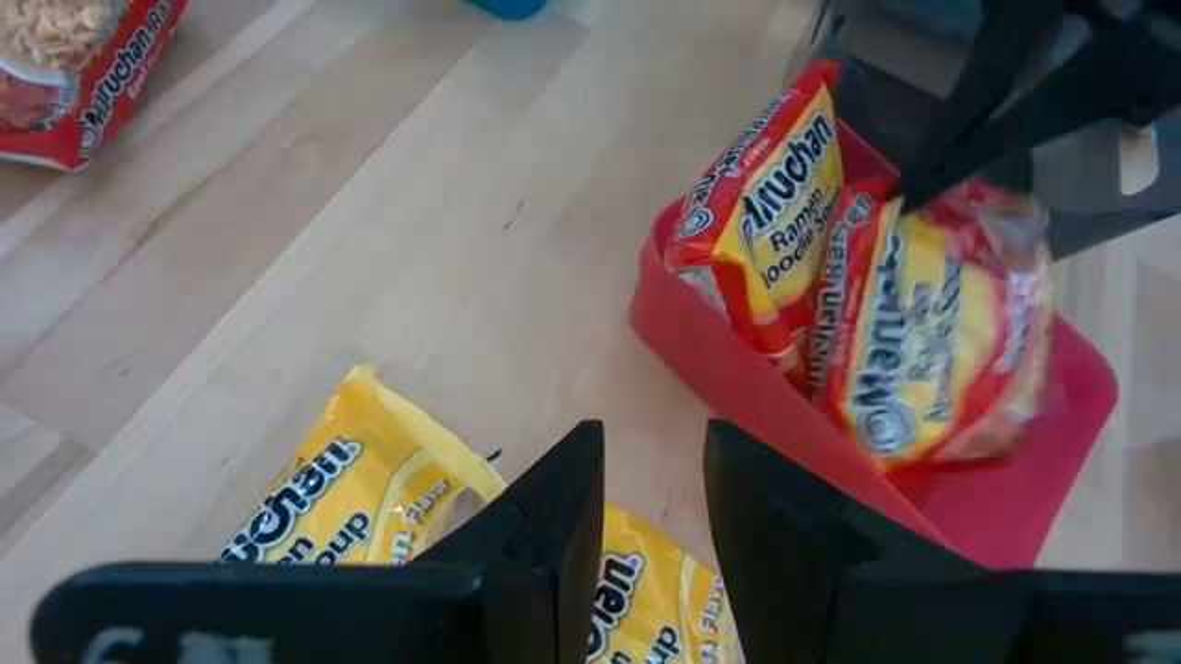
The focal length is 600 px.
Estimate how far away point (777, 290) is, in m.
0.224
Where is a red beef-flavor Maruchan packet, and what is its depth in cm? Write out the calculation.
Position in the image: (929, 342)
Opposite edges: (924, 461), (935, 203)
Span in the image = √((935 − 924)² + (461 − 203)²) = 258 px
True span ≈ 9.8 cm
Depth = focal length × true span / span in the image = 600 × 9.8 / 258 = 22.8 cm
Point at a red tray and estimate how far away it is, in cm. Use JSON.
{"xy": [982, 508], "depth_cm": 25.8}
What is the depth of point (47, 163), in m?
0.234
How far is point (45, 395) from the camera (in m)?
0.220
